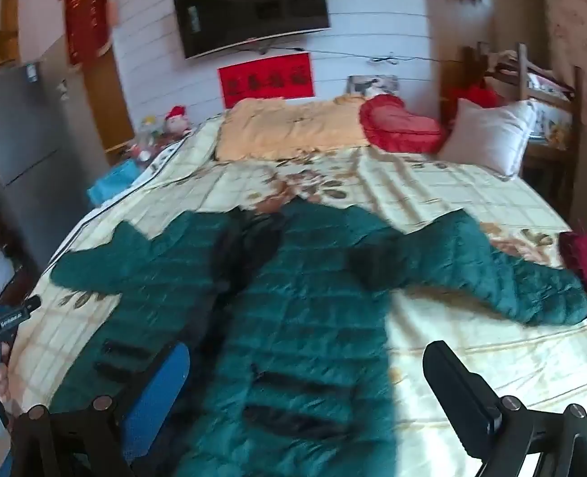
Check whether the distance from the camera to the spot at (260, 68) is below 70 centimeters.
no

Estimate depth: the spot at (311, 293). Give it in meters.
0.421 meters

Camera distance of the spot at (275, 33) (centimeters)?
106.6 centimeters

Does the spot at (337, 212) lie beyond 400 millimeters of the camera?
yes

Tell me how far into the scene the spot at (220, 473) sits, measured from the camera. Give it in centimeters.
20.4 centimeters

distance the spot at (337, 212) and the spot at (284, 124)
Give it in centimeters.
78.7 centimeters

